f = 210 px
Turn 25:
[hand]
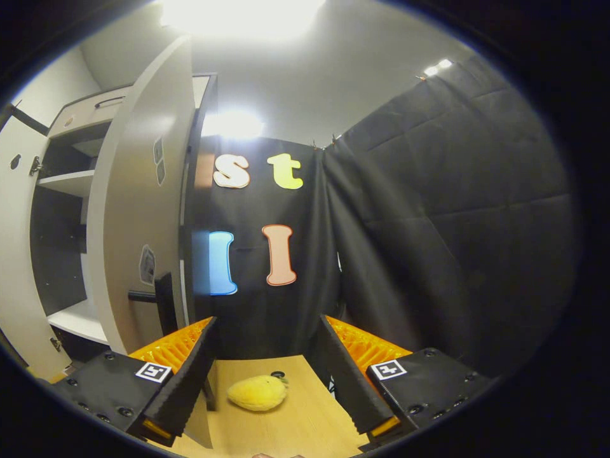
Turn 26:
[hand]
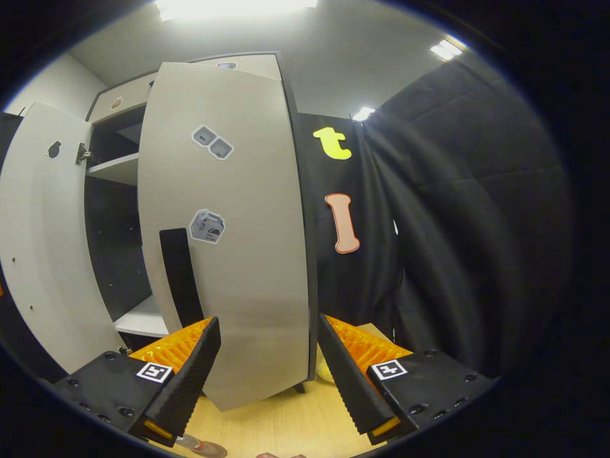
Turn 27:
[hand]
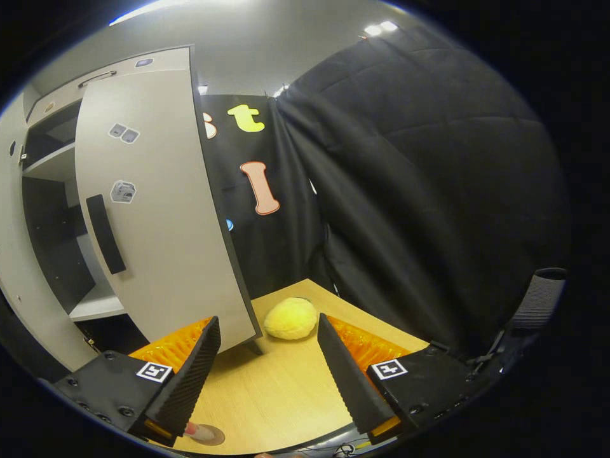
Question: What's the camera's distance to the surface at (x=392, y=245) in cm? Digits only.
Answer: 85.7

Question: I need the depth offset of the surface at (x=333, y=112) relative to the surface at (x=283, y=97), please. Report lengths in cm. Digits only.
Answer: -20.4

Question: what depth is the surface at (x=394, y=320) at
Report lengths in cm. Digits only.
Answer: 90.2

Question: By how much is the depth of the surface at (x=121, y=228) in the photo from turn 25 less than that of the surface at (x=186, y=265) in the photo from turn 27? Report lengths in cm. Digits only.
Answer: 21.4

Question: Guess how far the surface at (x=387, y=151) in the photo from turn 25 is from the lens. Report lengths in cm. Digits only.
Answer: 73.3

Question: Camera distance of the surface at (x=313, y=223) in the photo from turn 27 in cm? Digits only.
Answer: 113.6

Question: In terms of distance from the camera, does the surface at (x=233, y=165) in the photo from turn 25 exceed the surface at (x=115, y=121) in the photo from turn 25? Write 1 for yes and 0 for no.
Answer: 1

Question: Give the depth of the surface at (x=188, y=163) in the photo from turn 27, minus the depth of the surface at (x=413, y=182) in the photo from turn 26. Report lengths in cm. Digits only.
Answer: -54.5

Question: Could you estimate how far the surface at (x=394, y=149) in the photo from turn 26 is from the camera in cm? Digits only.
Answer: 90.9

